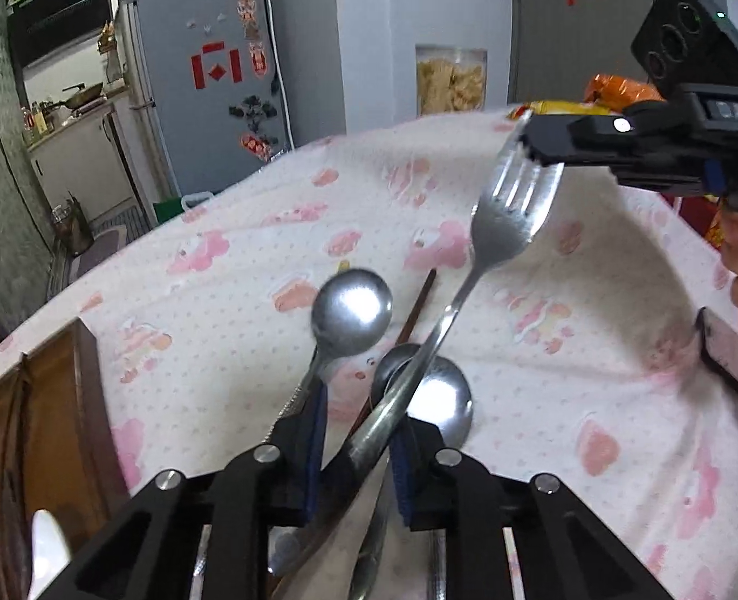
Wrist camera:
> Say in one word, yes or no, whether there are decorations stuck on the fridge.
Yes
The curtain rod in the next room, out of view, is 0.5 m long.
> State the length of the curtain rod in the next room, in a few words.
0.5 m
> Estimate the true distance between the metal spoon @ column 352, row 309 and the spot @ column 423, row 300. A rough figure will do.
57 millimetres
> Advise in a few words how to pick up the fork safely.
Grip the handle, avoiding the tines.
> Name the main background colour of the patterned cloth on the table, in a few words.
Off-white.
